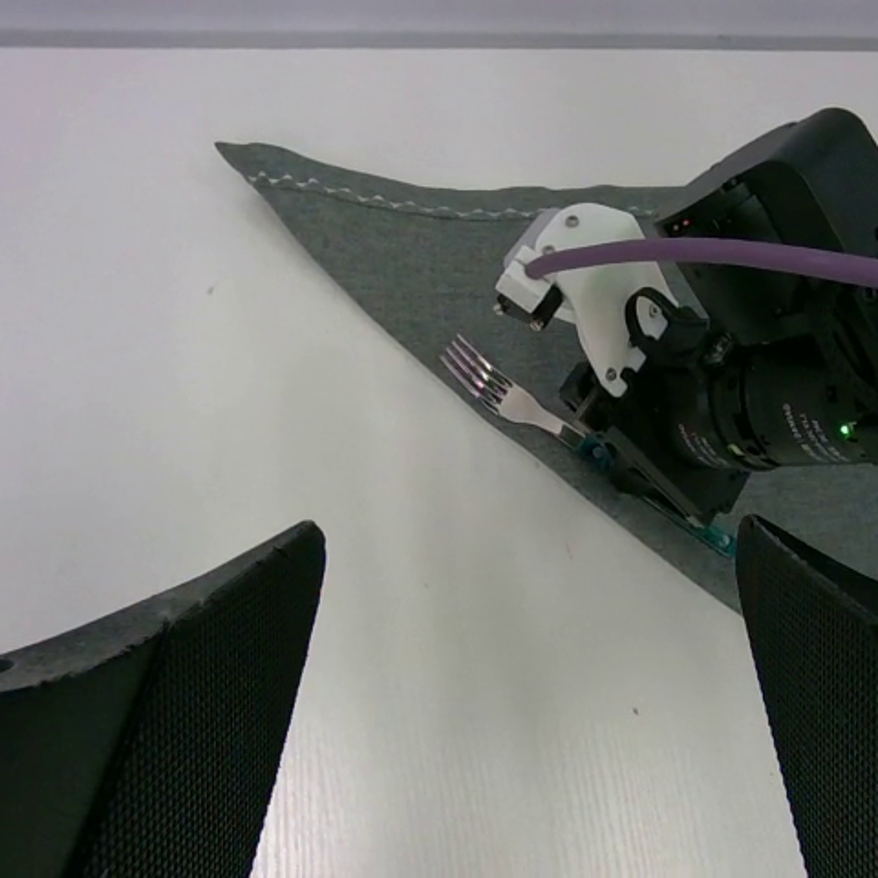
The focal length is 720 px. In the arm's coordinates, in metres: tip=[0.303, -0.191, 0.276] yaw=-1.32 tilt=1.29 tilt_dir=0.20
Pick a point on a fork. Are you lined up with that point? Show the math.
Fork: pixel (478, 375)
Going straight down, the gripper lands at: (450, 668)
Gap right in the picture ≈ 0.010 m
Gap up in the picture ≈ 0.176 m
Picture right, in the arm's axes = (cos(yaw), sin(yaw)) = (cos(-1.32), sin(-1.32)) = (0.248, -0.969)
Picture up, in the arm's axes = (-sin(yaw), cos(yaw)) = (0.969, 0.248)
Move = gap right × picture right + gap up × picture up = 0.010 × (0.248, -0.969) + 0.176 × (0.969, 0.248) = (0.173, 0.034) m
Goal = tip + move = (0.303, -0.191) + (0.173, 0.034) = (0.476, -0.157) m
Length of the move = √(0.173² + 0.034²) = 0.176 m
Lined up (within 0.02 m)? 0.176 ≥ 0.02, so no
